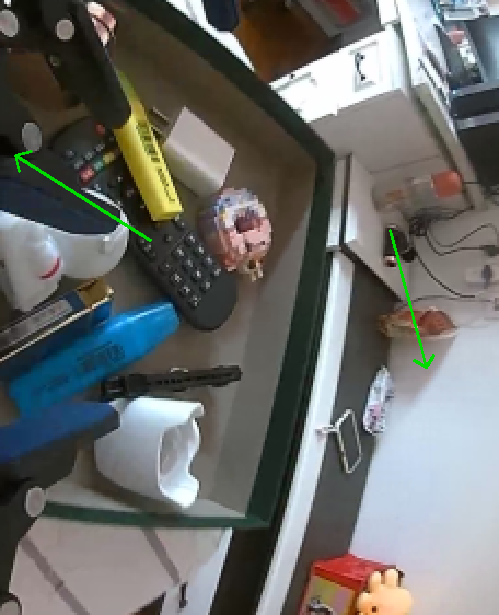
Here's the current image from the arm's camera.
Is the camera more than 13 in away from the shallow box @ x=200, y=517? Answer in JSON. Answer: {"answer": false}
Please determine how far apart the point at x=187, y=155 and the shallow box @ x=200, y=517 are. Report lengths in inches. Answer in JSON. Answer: {"answer_in": 8.3}
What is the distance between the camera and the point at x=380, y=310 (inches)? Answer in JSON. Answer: {"answer_in": 45.4}
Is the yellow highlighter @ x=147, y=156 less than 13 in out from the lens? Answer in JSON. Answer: {"answer": true}
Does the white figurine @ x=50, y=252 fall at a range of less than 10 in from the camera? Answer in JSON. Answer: {"answer": true}
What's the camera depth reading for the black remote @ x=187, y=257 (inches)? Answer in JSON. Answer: {"answer_in": 9.3}
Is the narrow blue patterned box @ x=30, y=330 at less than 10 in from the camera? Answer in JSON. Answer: {"answer": true}
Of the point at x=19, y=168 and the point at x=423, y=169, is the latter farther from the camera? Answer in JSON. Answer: {"answer": true}
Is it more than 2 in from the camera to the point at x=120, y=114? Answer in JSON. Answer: {"answer": true}
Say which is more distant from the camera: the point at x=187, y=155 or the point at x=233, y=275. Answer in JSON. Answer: {"answer": "point at x=233, y=275"}
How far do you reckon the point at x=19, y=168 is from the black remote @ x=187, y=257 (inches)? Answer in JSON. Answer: {"answer_in": 6.5}
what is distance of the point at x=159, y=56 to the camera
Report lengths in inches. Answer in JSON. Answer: {"answer_in": 9.0}
